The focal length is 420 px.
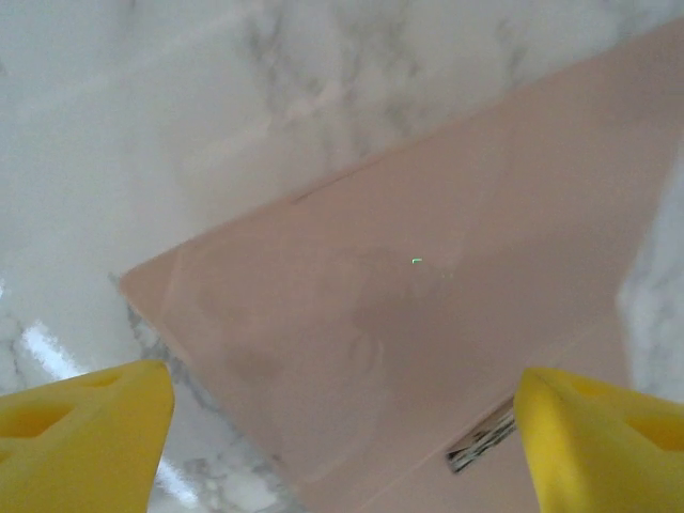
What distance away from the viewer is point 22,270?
184mm

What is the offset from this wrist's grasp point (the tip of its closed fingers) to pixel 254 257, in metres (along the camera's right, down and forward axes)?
(-0.047, -0.028, 0.130)

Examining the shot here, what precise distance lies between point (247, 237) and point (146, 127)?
2.77 inches

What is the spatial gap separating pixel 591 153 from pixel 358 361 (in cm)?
23.1

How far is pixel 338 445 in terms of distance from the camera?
0.916 feet

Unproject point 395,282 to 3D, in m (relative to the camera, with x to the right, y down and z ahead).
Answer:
(0.035, 0.018, 0.266)

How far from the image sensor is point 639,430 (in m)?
0.07

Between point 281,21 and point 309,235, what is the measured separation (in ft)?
0.36

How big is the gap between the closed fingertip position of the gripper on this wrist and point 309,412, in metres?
0.18

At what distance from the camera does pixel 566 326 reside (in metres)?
0.35

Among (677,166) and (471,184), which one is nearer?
(471,184)

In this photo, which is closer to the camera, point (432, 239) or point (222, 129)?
point (222, 129)

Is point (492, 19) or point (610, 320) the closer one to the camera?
point (492, 19)

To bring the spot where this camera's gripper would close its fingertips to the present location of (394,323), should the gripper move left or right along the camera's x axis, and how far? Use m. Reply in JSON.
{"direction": "right", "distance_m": 0.035}

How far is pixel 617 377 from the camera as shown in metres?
0.40

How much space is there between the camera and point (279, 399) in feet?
0.83

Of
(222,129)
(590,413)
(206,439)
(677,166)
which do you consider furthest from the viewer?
(677,166)

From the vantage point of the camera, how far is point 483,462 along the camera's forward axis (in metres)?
0.34

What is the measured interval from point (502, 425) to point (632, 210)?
0.686ft

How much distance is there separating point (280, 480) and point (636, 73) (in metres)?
0.38

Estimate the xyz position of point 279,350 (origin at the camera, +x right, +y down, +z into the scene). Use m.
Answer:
(-0.036, 0.056, 0.244)

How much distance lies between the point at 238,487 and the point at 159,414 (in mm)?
198

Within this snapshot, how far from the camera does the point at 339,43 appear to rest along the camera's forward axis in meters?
0.22

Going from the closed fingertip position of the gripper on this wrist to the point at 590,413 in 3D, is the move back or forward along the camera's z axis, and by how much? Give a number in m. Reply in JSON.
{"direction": "back", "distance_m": 0.025}

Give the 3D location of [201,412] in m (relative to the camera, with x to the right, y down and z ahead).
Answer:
(-0.078, 0.089, 0.234)

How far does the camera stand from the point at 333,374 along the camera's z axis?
264 mm

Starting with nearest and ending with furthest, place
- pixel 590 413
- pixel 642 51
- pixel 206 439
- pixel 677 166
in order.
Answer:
pixel 590 413 → pixel 206 439 → pixel 642 51 → pixel 677 166
